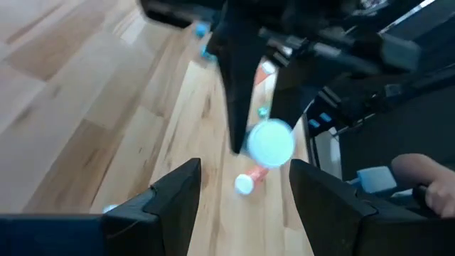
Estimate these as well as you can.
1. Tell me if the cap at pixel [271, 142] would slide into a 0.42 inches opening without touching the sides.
no
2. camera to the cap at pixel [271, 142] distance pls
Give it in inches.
4.9 inches
